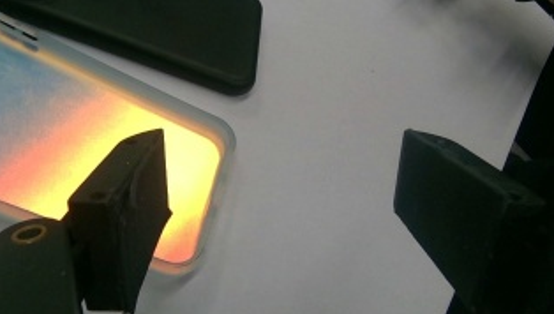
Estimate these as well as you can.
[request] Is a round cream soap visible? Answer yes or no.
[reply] No.
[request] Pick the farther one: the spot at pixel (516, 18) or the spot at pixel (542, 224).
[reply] The spot at pixel (516, 18).
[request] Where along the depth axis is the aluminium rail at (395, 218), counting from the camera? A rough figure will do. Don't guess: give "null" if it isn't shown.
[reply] null
